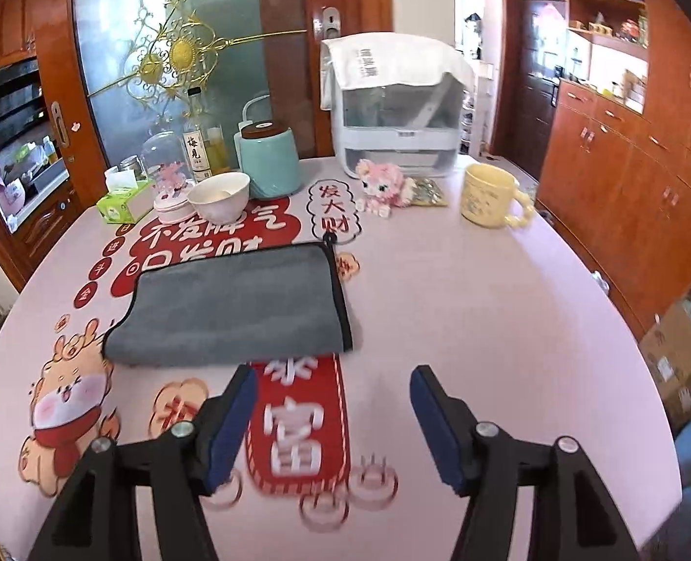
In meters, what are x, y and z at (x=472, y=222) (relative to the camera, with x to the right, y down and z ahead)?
(0.217, -0.099, 0.470)

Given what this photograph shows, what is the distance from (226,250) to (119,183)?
0.372 meters

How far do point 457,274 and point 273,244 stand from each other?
0.267 meters

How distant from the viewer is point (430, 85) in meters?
0.423

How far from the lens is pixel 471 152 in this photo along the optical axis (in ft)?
9.107

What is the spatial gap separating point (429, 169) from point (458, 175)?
0.272 feet

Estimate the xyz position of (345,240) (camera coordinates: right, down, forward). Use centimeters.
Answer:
(0.1, -5.9, 43.7)

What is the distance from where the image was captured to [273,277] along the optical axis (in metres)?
0.369

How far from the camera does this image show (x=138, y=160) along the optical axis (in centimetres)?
56.6

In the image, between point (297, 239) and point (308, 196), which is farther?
point (308, 196)

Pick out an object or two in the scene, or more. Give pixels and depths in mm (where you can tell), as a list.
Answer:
- white bowl (219, 195)
- grey towel (234, 305): 332 mm
- yellow mug (488, 195): 414 mm

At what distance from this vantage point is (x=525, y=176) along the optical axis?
2478 millimetres

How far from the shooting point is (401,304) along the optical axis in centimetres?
34.5

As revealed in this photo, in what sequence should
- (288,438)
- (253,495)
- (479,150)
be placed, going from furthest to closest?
1. (479,150)
2. (288,438)
3. (253,495)

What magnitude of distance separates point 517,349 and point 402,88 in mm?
463

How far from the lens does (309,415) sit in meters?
0.250

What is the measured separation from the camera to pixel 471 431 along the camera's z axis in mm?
73

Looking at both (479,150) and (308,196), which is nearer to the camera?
(308,196)
